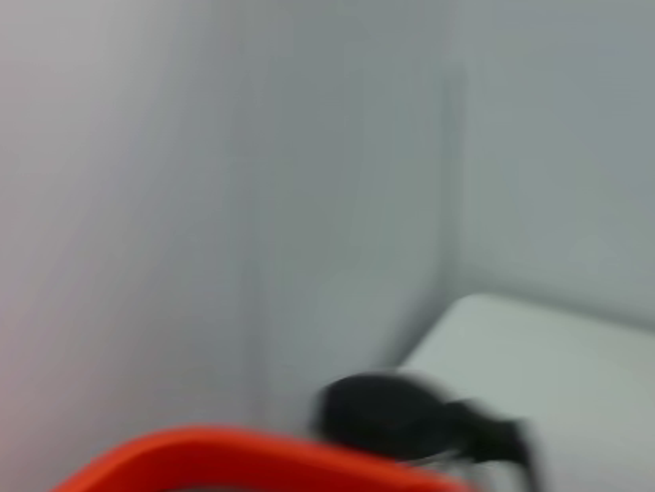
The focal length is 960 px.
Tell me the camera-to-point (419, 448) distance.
About 19.3 inches
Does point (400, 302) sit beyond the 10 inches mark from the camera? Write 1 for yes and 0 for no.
1
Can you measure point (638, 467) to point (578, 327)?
About 6.9 inches
